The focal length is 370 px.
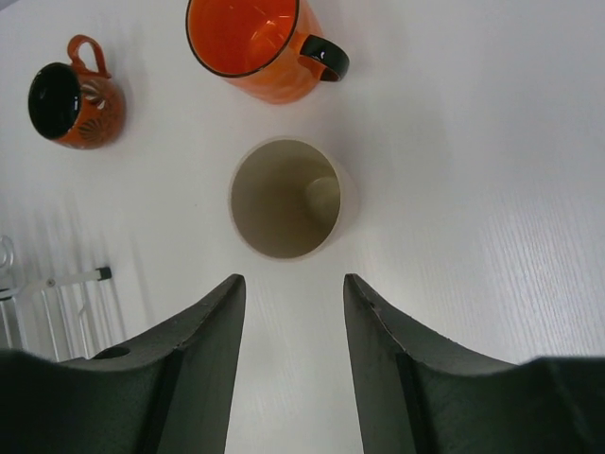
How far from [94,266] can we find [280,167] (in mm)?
281

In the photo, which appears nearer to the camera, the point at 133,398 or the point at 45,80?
the point at 133,398

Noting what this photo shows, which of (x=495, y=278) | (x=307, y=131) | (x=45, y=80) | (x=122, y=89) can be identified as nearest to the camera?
(x=495, y=278)

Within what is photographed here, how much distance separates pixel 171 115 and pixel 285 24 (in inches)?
5.72

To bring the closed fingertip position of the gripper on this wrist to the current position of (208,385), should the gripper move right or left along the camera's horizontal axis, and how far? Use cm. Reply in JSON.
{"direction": "left", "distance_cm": 1.9}

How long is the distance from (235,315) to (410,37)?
0.28 metres

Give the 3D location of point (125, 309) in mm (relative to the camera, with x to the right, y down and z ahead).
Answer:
(-196, 88, 408)

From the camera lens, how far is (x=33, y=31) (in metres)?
0.44

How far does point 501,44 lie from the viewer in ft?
0.91

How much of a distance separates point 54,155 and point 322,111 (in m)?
0.33

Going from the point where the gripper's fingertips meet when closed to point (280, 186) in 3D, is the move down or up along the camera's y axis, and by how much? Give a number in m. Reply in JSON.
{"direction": "up", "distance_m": 0.054}

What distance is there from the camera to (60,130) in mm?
376

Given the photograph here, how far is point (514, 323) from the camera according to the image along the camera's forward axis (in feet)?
0.93

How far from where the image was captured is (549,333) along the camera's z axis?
275 mm

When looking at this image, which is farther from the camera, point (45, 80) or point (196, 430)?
point (45, 80)

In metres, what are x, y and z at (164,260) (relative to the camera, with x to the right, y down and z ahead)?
(-0.145, 0.032, 0.388)

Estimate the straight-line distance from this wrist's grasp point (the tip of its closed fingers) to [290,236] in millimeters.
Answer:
130

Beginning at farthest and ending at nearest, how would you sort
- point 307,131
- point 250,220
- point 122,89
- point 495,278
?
point 122,89, point 307,131, point 495,278, point 250,220

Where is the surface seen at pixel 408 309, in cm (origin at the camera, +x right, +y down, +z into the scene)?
(8.9, 6.6, 30.8)

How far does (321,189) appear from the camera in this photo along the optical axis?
32.5 centimetres

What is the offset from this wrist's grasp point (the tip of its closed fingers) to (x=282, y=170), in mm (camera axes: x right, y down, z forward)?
(-11, -64, 127)

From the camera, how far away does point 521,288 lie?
280 millimetres

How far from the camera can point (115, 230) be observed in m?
0.41

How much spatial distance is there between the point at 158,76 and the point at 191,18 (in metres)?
0.13

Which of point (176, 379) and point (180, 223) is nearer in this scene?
point (176, 379)

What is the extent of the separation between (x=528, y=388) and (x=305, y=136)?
12.31 inches

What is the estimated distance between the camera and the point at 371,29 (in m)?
0.31
